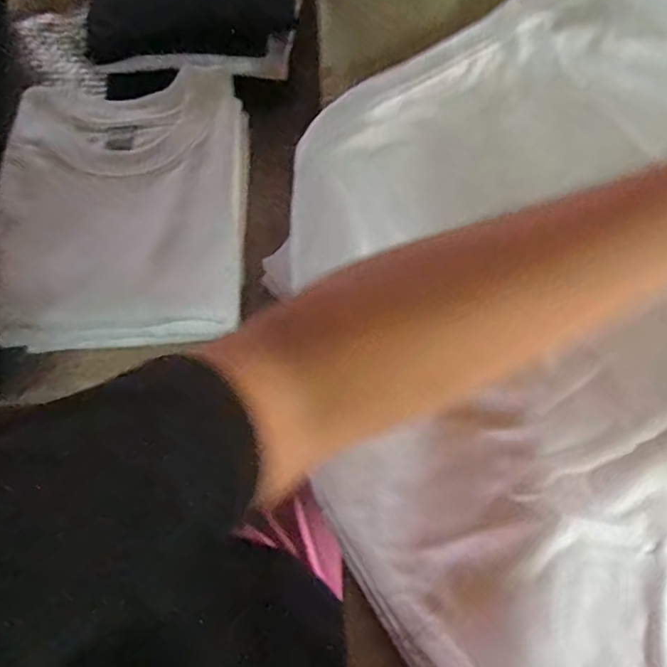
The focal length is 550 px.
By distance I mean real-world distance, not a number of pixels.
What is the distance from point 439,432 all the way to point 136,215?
0.972ft

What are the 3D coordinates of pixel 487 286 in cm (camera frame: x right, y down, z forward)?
(6.5, -2.0, 23.1)

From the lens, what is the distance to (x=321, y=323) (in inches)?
8.93

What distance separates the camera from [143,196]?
0.464 meters

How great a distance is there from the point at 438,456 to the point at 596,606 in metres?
0.135

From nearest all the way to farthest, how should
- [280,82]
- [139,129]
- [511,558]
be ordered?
[511,558], [139,129], [280,82]

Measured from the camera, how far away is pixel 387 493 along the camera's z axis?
1.209ft

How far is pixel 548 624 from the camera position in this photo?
347 mm

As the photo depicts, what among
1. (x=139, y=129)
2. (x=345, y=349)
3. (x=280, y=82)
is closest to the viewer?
(x=345, y=349)

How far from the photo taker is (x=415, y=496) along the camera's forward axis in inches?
14.58

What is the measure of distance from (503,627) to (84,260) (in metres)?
0.414

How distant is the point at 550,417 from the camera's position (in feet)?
1.281

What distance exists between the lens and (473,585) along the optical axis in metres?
0.354

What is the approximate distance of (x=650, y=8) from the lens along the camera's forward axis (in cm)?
46.1

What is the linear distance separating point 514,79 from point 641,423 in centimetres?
30.1

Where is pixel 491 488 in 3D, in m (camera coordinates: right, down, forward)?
(0.108, 0.106, 0.374)

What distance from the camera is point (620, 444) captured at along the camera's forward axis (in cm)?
38.1

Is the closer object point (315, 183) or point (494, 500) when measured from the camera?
point (494, 500)

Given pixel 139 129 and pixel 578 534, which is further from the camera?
pixel 139 129

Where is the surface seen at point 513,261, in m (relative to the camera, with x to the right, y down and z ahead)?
(0.075, -0.030, 0.227)

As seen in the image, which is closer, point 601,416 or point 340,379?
point 340,379

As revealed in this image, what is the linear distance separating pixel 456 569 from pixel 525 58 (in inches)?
16.39
